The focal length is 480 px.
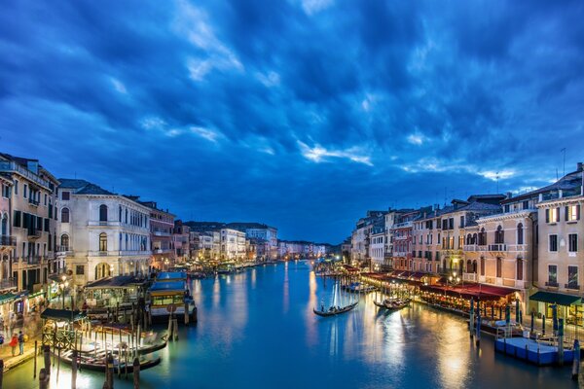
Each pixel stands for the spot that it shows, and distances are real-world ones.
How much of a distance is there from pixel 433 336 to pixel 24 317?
85.0 feet

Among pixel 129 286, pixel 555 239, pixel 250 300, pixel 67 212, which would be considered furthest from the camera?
pixel 250 300

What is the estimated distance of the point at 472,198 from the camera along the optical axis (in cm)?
5306

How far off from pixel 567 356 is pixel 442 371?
614 centimetres

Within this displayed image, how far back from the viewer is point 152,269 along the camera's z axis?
217 ft

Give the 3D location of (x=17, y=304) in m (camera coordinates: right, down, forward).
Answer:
(-16.91, 6.79, 29.28)

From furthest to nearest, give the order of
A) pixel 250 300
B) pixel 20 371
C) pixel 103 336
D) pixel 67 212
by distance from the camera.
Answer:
1. pixel 250 300
2. pixel 67 212
3. pixel 103 336
4. pixel 20 371

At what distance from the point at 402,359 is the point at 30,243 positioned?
85.4ft

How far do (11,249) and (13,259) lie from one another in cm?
119

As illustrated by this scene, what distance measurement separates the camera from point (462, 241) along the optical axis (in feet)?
146

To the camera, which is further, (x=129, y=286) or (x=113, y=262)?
(x=113, y=262)

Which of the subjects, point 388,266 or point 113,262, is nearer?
point 113,262

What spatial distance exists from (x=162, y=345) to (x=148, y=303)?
14354mm

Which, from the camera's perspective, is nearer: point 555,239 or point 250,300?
point 555,239

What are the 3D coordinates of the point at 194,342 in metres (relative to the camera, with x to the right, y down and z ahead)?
(-6.22, 9.44, 30.27)

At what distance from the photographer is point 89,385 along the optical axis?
21.1 metres

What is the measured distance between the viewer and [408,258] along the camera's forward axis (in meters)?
60.4

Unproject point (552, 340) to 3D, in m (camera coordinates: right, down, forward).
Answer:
(13.80, 7.76, 25.23)

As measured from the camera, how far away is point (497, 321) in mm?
30438

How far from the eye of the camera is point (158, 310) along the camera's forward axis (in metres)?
35.2

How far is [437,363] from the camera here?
25141 mm

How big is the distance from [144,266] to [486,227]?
41.1 metres

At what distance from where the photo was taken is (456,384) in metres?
21.8
